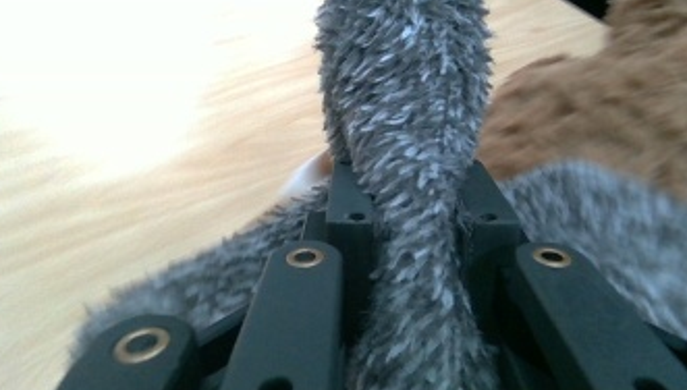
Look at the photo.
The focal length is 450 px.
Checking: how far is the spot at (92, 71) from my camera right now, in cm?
30.3 cm
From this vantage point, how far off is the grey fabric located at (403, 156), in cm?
9.3 cm
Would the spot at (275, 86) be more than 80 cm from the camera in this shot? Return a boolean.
false
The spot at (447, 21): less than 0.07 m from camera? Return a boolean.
false
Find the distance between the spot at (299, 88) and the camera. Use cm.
32.9 cm
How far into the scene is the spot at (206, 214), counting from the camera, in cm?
24.6 cm
